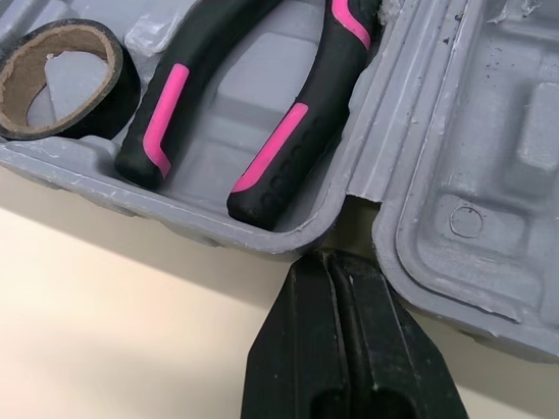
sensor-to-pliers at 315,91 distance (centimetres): 10.0
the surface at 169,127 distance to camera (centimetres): 10.7
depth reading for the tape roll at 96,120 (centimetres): 11.5
